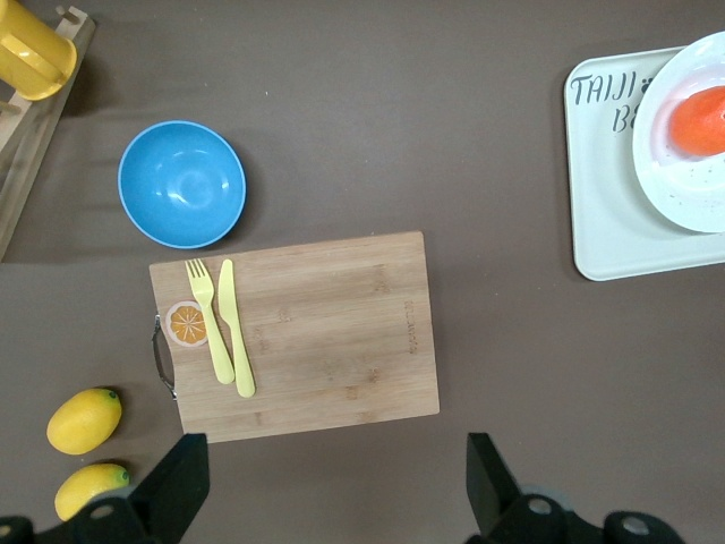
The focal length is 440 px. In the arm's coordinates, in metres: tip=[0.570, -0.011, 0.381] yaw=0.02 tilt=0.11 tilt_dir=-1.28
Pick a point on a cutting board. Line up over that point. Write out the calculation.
Cutting board: at (335, 312)
Where the gripper would land: (347, 267)
Offset right in the picture ≈ -0.016 m
Offset up in the picture ≈ -0.055 m
Picture right, in the arm's axes = (cos(yaw), sin(yaw)) = (cos(0.02), sin(0.02)) = (1.000, 0.020)
Picture up, in the arm's axes = (-sin(yaw), cos(yaw)) = (-0.020, 1.000)
Move = offset right * picture right + offset up * picture up = -0.016 * (1.000, 0.020) + (-0.055) * (-0.020, 1.000) = (-0.015, -0.055) m
Goal = tip + move = (0.570, -0.011) + (-0.015, -0.055) = (0.555, -0.066) m
Distance to move = sqrt((-0.015)^2 + (-0.055)^2) = 0.057 m
Lined up before moving (within 0.02 m)? 0.057 >= 0.02, so no
